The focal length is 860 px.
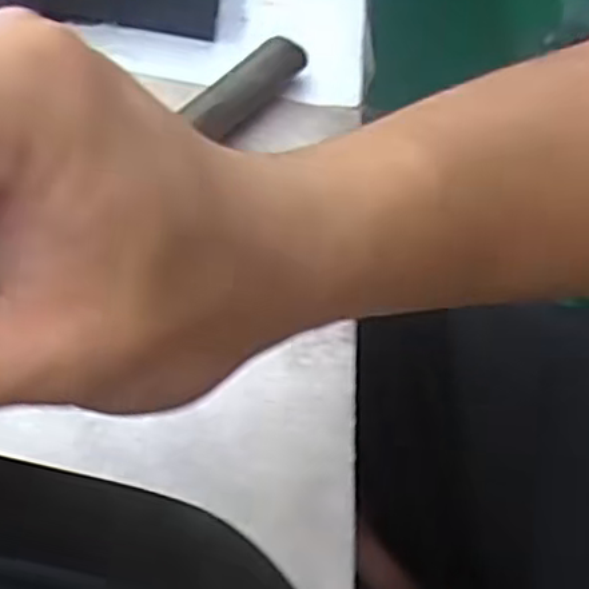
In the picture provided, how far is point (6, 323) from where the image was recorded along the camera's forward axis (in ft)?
0.54

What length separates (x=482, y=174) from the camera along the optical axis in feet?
0.78

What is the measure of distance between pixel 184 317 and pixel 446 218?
8.0cm

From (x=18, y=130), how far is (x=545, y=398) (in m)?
0.40

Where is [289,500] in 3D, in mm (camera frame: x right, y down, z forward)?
(-2, 72, 296)

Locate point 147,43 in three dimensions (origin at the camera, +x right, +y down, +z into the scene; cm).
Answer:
(-7.5, -12.6, 43.6)

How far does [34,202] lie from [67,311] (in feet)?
0.07

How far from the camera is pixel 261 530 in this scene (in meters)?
0.29

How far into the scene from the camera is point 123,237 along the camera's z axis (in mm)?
165

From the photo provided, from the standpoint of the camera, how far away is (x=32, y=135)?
15.3 centimetres

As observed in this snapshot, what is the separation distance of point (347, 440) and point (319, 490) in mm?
24

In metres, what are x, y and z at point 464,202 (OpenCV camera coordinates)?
(0.043, -0.023, 0.230)

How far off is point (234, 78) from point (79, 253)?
25.0 centimetres

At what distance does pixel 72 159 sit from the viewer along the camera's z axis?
0.16 meters

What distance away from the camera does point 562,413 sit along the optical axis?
0.49 metres

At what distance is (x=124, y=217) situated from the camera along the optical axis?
0.16m

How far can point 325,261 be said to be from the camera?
0.679 ft
